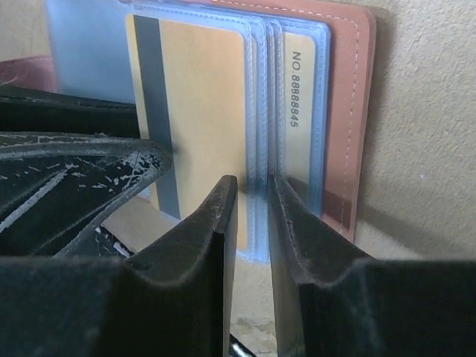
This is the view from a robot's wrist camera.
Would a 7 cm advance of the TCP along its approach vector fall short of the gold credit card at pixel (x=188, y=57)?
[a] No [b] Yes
a
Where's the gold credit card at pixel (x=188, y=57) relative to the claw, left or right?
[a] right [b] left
b
